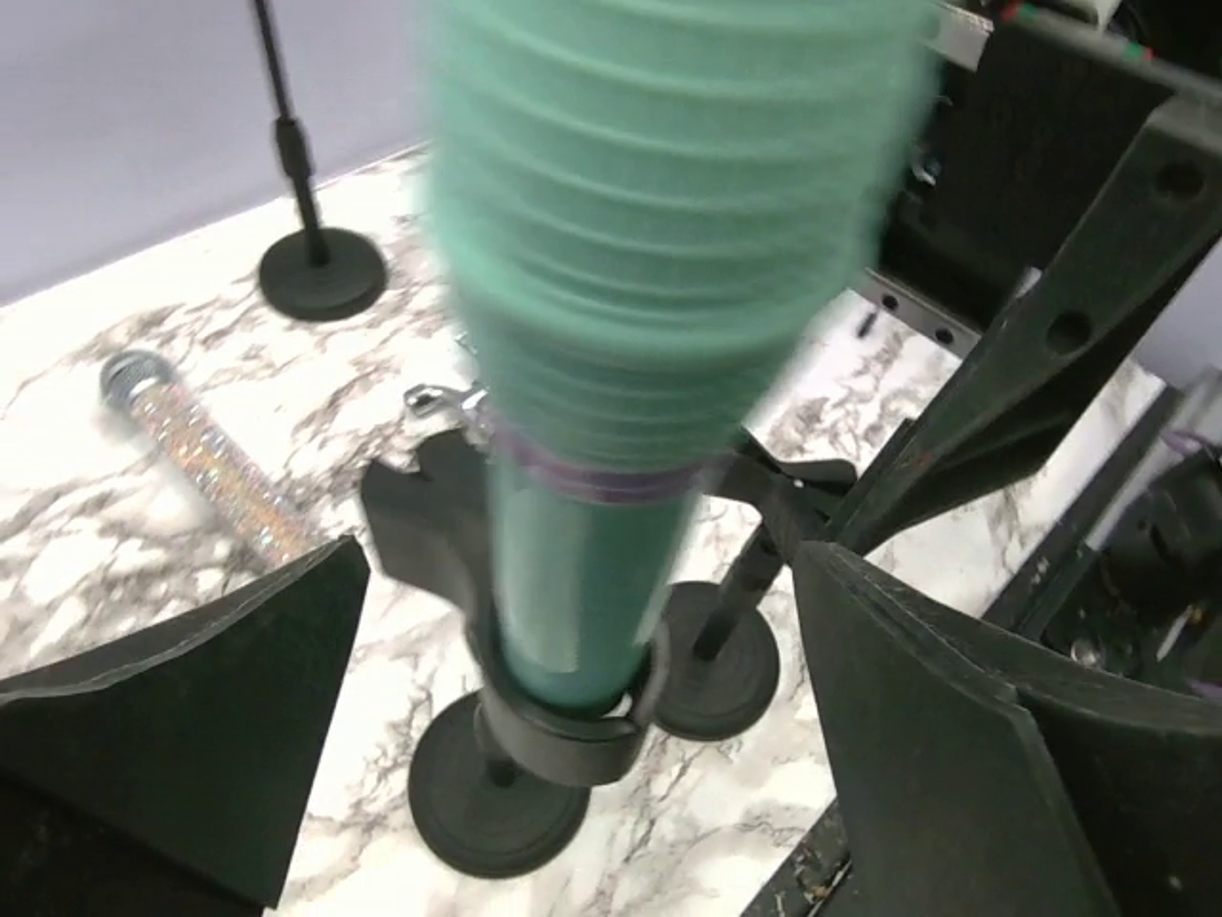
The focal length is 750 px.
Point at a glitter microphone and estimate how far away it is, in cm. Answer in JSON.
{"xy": [142, 386], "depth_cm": 53.5}
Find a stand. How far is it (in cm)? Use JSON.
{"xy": [325, 272], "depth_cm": 65.5}
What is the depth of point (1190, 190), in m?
0.138
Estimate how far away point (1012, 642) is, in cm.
9.3
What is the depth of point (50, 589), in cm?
48.7
